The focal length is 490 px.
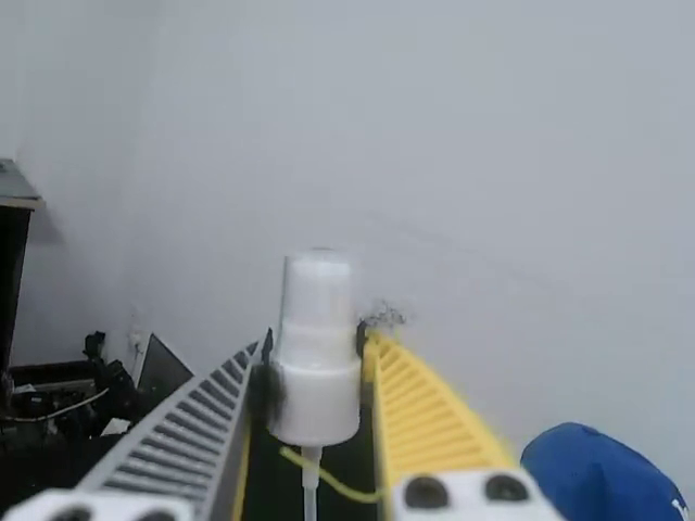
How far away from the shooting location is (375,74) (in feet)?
1.88

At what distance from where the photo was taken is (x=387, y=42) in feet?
1.84

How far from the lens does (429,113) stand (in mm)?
525

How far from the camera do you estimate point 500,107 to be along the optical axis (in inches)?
18.71

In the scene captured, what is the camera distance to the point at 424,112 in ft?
1.74
